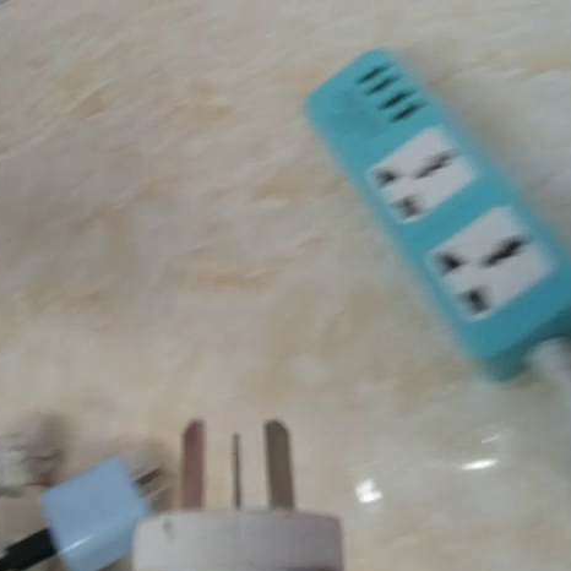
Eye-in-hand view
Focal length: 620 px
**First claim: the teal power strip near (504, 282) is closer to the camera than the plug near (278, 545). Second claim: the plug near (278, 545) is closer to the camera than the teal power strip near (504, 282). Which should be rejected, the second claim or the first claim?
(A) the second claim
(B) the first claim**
B

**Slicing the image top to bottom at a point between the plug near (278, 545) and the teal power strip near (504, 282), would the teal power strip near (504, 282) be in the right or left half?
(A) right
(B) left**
A

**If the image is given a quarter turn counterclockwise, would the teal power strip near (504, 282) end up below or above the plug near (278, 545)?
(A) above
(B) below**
A

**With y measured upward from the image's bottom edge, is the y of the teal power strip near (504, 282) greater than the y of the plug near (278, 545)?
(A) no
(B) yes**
B

